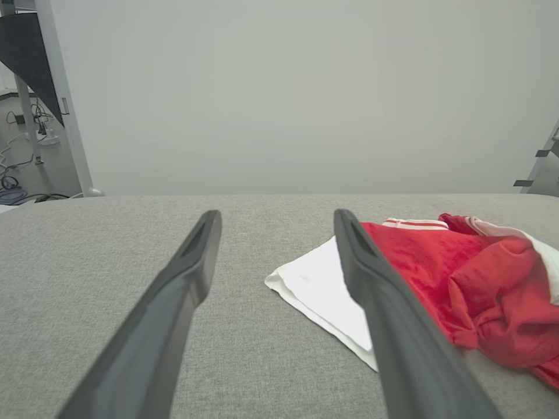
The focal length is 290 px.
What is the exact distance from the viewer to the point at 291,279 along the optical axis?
0.939 feet

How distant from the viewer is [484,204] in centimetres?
50.4

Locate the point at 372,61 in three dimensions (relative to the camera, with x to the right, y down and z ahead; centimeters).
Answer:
(19.9, -31.6, 60.2)

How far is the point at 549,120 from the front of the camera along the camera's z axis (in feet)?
2.424

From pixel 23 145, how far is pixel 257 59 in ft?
5.675

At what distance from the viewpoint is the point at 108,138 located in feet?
2.004

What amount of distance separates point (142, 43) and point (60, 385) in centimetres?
56.7

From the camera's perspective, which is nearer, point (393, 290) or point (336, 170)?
point (393, 290)

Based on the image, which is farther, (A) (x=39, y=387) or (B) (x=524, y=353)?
(B) (x=524, y=353)

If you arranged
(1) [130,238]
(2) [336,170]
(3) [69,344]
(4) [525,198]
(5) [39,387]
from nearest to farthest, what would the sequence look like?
(5) [39,387], (3) [69,344], (1) [130,238], (4) [525,198], (2) [336,170]

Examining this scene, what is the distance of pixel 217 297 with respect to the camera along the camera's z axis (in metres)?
0.267

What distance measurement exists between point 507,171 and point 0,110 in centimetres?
312.7

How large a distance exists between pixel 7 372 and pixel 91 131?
54.5 centimetres

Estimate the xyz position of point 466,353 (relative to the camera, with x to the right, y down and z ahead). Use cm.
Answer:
(15.5, 12.0, 24.2)

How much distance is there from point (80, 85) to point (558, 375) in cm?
79.5

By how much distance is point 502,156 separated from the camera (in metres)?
0.776

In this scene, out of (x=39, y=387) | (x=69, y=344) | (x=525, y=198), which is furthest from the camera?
(x=525, y=198)

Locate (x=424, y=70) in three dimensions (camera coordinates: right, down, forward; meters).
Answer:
(0.321, -0.308, 0.628)

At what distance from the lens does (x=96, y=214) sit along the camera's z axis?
0.379 metres

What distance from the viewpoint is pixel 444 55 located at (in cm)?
61.7

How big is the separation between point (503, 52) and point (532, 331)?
683 millimetres

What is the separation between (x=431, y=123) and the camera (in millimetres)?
697

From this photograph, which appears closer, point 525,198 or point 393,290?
point 393,290
